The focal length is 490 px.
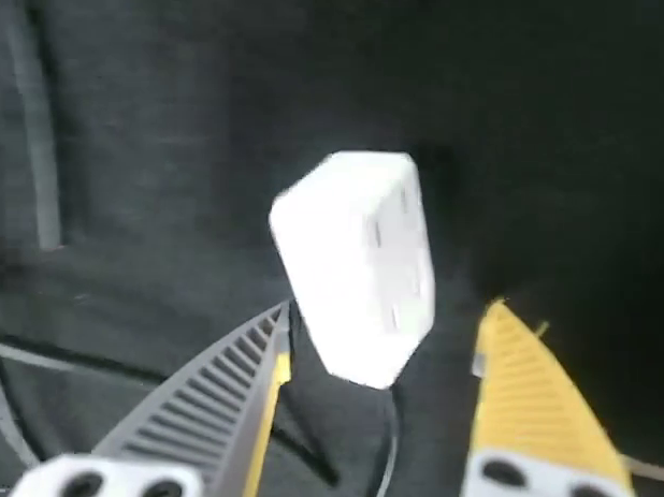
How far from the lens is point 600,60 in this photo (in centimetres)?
11.5

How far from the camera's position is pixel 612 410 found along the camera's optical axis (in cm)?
14.4

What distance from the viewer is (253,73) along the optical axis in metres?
0.12

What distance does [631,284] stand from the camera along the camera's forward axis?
13.2cm

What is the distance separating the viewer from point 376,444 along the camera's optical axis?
15.6 cm

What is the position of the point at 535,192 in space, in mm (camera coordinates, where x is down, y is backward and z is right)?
(-14, -126, 52)

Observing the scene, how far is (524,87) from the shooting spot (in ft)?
0.39

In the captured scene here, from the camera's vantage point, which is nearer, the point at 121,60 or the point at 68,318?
the point at 121,60

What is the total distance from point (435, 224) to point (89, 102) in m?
0.10

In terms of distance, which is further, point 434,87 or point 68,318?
point 68,318

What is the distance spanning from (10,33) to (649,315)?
7.26 inches

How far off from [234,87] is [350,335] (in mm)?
69

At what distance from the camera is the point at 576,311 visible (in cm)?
13.6

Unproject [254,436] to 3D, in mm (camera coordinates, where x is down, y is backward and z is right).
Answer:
(36, -94, -15)

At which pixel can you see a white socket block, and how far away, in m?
(359, 264), 0.101 m

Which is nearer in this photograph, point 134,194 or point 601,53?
point 601,53

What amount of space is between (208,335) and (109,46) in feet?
0.28

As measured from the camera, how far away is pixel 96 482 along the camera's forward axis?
0.07 m
